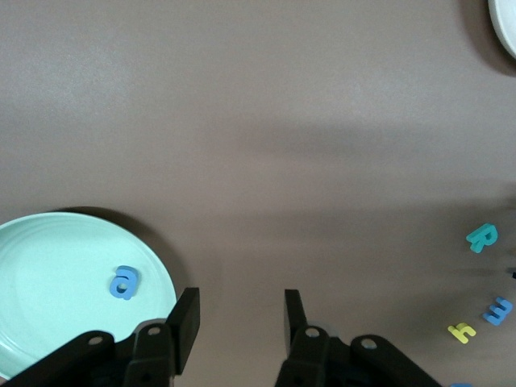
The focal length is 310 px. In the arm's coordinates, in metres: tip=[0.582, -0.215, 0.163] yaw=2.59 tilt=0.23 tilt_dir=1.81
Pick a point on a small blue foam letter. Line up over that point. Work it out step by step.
Small blue foam letter: at (484, 235)
Going straight down, the gripper lands at: (223, 217)
Gap right in the picture: about 0.316 m
Gap up in the picture: about -0.045 m
Picture right, in the arm's axes = (cos(yaw), sin(yaw)) = (cos(2.59), sin(2.59)) = (-0.852, 0.524)
Picture up, in the arm's axes = (-sin(yaw), cos(yaw)) = (-0.524, -0.852)
Move = gap right * picture right + gap up * picture up = 0.316 * (-0.852, 0.524) + (-0.045) * (-0.524, -0.852) = (-0.246, 0.204) m
Goal = tip + move = (0.582, -0.215) + (-0.246, 0.204) = (0.336, -0.011) m
Length of the move = sqrt((-0.246)^2 + 0.204^2) = 0.320 m
Lined up already (within 0.02 m)? 0.320 >= 0.02, so no
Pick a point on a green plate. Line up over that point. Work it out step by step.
Green plate: at (61, 258)
Going straight down, the gripper lands at: (223, 217)
Gap right in the picture: about -0.162 m
Gap up in the picture: about -0.029 m
Picture right, in the arm's axes = (cos(yaw), sin(yaw)) = (cos(2.59), sin(2.59)) = (-0.852, 0.524)
Picture up, in the arm's axes = (-sin(yaw), cos(yaw)) = (-0.524, -0.852)
Move = gap right * picture right + gap up * picture up = -0.162 * (-0.852, 0.524) + (-0.029) * (-0.524, -0.852) = (0.153, -0.060) m
Goal = tip + move = (0.582, -0.215) + (0.153, -0.060) = (0.735, -0.275) m
Length of the move = sqrt(0.153^2 + (-0.060)^2) = 0.164 m
Lined up already (within 0.02 m)? 0.164 >= 0.02, so no
